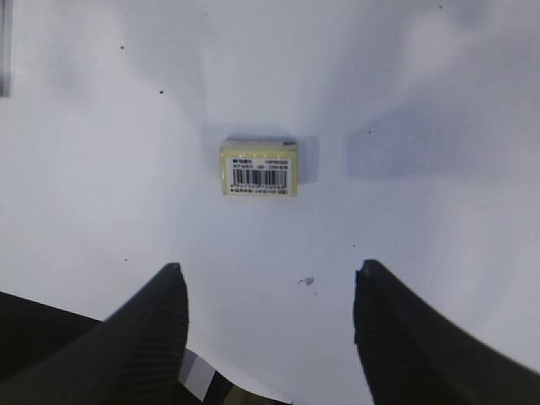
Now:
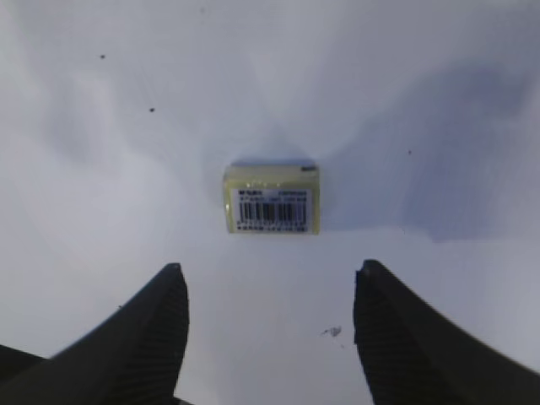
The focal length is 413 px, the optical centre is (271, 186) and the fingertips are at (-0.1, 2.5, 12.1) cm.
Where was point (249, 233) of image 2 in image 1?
[240, 194]
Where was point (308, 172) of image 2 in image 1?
[289, 146]
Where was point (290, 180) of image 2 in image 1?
[275, 152]
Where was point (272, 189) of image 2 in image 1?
[260, 159]
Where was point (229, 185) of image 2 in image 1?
[225, 155]
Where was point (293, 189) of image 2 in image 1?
[276, 159]
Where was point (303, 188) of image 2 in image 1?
[284, 158]
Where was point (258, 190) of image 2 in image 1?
[248, 159]
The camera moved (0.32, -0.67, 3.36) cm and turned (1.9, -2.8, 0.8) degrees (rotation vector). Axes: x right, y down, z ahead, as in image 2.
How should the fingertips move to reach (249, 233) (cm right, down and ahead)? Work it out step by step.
In image 1: (240, 194)
Lens distortion: small
Without the rotation = (240, 194) rotated by (-1.9, 2.8, -0.8) degrees = (260, 208)
Shift in y = 208 - 233 = -25 px
Pixels from centre = 208 - 186 = 22 px
Depth = (focal length * move down - pixels from centre * move ahead) / shift = (413 * (-0.67) - 22 * 3.36) / (-25) = (-276.71 - 73.92) / (-25) = -350.63 / (-25) = 14.0 cm
Right of the camera = (x - centre x) * depth / focal length = (249 - 271) * 14.0 / 413 = -0.7 cm
Down from the camera = (y - centre y) * depth / focal length = (233 - 186) * 14.0 / 413 = 1.6 cm
From the fingertips = (right, down, depth) - fingertips = (-0.7, 1.6, 14.0) - (-0.1, 2.5, 12.1) = (-0.6, -0.9, 1.9) cm
Between the fingers? no
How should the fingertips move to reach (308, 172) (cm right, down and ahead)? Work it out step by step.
In image 1: (289, 146)
Lens distortion: small
Without the rotation = (289, 146) rotated by (-1.9, 2.8, -0.8) degrees = (309, 159)
Shift in y = 159 - 172 = -13 px
Pixels from centre = 159 - 186 = -27 px
Depth = (focal length * move down - pixels from centre * move ahead) / shift = (413 * (-0.67) - (-27) * 3.36) / (-13) = (-276.71 - (-90.72)) / (-13) = -185.99 / (-13) = 14.3 cm
Right of the camera = (x - centre x) * depth / focal length = (308 - 271) * 14.3 / 413 = 1.3 cm
Down from the camera = (y - centre y) * depth / focal length = (172 - 186) * 14.3 / 413 = -0.5 cm
From the fingertips = (right, down, depth) - fingertips = (1.3, -0.5, 14.3) - (-0.1, 2.5, 12.1) = (1.4, -3.0, 2.2) cm
Between the fingers? no
